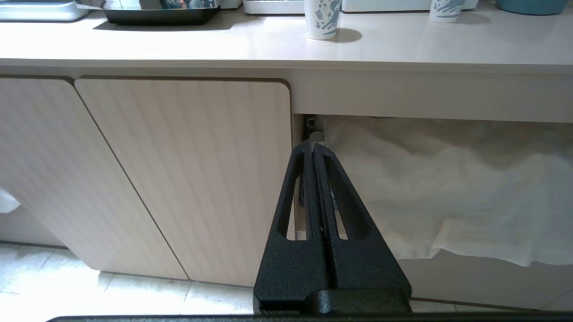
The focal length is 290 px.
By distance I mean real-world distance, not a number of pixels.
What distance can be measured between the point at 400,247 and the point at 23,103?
36.84 inches

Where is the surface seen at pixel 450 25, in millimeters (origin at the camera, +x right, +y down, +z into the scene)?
(314, -266, 562)

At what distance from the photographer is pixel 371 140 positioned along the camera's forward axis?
0.778m

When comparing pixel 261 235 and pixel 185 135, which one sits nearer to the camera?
pixel 185 135

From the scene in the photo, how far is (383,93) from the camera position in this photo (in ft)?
1.620

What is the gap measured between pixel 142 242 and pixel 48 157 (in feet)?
1.222

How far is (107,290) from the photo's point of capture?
112.5 cm

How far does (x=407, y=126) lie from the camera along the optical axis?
785 millimetres

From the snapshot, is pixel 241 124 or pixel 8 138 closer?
pixel 241 124

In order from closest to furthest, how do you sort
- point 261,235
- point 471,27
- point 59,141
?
1. point 471,27
2. point 59,141
3. point 261,235

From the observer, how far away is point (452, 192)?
0.751m

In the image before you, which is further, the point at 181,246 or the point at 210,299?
the point at 210,299

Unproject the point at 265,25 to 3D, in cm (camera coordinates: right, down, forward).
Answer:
(-4.7, -28.1, 59.4)

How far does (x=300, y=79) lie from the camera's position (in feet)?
1.619

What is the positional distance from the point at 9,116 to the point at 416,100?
829mm

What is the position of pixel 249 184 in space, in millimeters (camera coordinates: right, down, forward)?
(-90, 50, 674)

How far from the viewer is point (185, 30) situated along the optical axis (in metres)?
0.595

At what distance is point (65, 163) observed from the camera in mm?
705

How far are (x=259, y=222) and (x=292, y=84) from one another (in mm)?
407

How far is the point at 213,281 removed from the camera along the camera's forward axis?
1.076 meters

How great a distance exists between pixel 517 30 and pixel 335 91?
35.7 cm

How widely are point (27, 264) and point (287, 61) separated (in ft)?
4.799

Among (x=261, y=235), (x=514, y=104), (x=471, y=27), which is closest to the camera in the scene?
(x=514, y=104)
